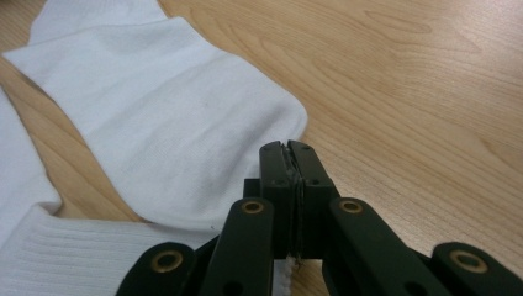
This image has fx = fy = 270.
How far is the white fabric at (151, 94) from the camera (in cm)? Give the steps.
True span ≈ 8.6 cm
Endpoints: (98, 157), (202, 37)
Apparent span = √((202 - 98)² + (157 - 37)²) = 159 px
Distance = focal length · true span / apparent span = 270 · 8.6 / 159 = 14.6 cm
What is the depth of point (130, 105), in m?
0.141
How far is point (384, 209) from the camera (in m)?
0.107
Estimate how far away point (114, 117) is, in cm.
13.8
